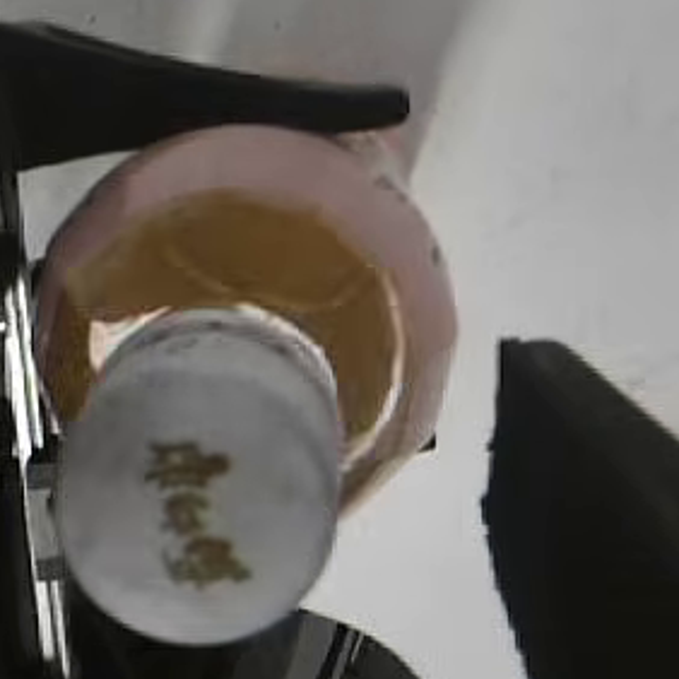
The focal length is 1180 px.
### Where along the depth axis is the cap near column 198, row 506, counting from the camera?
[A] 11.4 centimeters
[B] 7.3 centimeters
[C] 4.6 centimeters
A

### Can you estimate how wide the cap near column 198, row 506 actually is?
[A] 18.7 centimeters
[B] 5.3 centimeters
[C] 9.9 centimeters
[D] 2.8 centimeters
D

